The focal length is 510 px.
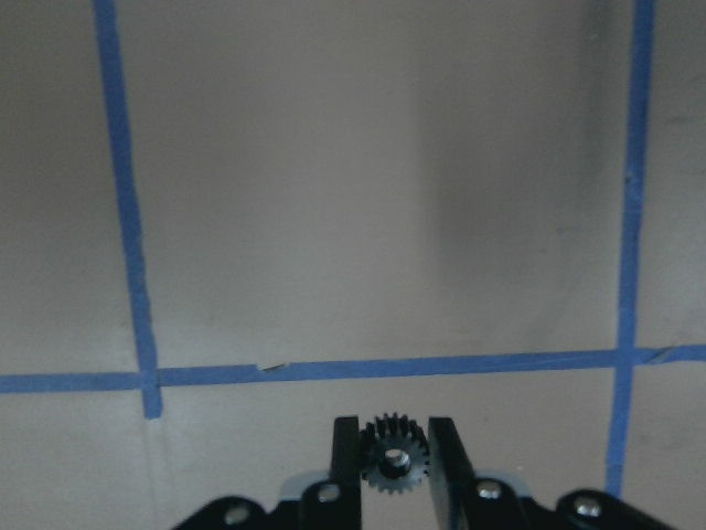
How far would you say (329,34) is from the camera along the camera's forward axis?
0.758ft

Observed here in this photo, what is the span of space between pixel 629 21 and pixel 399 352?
190 mm

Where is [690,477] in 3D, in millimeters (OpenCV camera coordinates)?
(188, 119, 285)

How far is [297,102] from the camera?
23.6 centimetres

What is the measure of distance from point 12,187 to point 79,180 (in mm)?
32

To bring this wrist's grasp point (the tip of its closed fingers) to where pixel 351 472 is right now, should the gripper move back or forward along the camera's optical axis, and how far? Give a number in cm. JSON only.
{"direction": "back", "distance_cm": 3.8}

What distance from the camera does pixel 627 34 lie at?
0.236 meters

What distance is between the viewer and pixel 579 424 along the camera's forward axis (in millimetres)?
276

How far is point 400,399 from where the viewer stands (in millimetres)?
269

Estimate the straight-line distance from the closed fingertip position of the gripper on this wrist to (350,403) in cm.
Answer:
11.0

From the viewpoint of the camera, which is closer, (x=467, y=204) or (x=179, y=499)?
(x=467, y=204)

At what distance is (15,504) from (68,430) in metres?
0.055

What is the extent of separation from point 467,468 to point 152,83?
8.19 inches

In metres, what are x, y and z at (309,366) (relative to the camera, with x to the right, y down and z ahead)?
(-0.024, 0.052, 0.263)

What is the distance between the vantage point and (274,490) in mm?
277

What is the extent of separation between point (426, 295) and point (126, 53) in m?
0.179

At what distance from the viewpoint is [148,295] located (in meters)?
0.252

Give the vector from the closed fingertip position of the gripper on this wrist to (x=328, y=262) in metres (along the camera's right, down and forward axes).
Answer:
(-0.025, -0.059, 0.092)

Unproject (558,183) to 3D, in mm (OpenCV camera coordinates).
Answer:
(99, -39, 249)

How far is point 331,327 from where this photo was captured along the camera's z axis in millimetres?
259

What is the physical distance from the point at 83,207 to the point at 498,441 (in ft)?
0.791

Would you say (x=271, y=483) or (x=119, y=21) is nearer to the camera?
(x=119, y=21)

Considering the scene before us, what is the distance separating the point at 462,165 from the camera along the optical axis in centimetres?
24.5

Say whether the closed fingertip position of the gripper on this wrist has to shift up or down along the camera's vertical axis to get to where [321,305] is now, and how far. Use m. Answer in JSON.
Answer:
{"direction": "up", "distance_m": 0.038}

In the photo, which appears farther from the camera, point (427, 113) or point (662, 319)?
point (662, 319)
